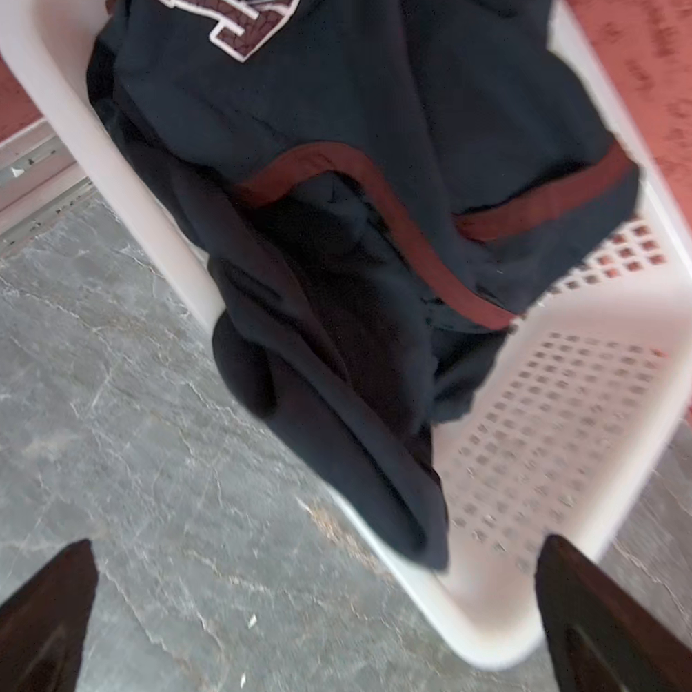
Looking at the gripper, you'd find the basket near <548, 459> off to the right in this shot.
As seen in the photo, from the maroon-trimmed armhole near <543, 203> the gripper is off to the left.
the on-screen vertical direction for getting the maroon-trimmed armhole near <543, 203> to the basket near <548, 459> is down
